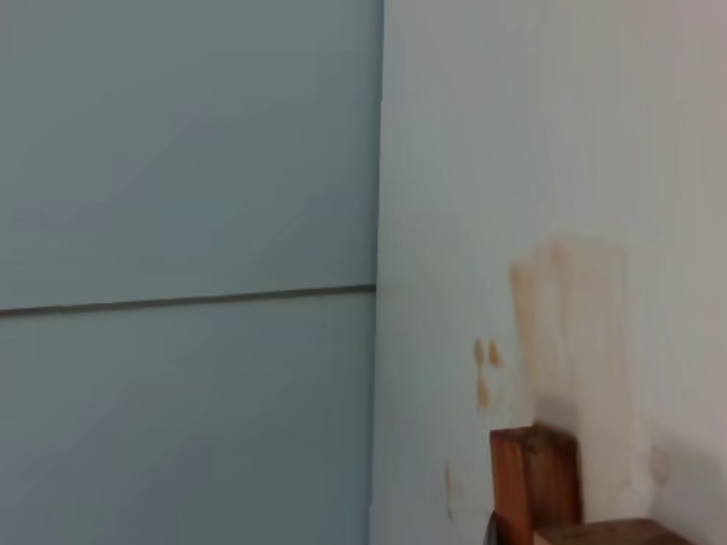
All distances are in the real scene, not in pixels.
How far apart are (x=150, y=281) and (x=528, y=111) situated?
9.42 inches

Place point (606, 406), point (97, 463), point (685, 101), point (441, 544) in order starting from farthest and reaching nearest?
point (97, 463), point (441, 544), point (606, 406), point (685, 101)

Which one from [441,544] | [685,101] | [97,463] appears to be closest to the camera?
[685,101]

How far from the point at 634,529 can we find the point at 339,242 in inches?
11.08

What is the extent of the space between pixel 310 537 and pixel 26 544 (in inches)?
5.94

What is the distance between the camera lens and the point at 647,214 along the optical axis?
232mm

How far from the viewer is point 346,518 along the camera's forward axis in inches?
21.14

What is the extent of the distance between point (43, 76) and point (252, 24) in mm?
100

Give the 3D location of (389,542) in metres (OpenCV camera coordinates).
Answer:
(0.014, 0.143, 0.507)

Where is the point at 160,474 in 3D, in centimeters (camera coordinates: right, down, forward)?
(-10.7, 10.6, 50.0)

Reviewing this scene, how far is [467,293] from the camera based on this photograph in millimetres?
365

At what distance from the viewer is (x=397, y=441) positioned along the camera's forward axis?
0.48 meters

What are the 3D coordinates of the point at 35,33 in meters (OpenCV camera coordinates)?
(-0.149, -0.108, 0.432)

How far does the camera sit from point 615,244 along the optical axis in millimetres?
249

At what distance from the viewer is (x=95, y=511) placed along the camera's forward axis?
19.50 inches

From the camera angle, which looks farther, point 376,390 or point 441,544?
point 376,390

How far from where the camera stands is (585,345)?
0.882 ft

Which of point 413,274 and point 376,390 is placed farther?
point 376,390

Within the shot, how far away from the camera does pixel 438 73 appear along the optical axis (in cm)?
38.1

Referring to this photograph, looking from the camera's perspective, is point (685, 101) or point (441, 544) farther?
point (441, 544)

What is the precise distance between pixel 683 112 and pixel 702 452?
2.95 inches

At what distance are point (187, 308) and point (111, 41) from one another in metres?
0.13

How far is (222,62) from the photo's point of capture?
0.46 meters
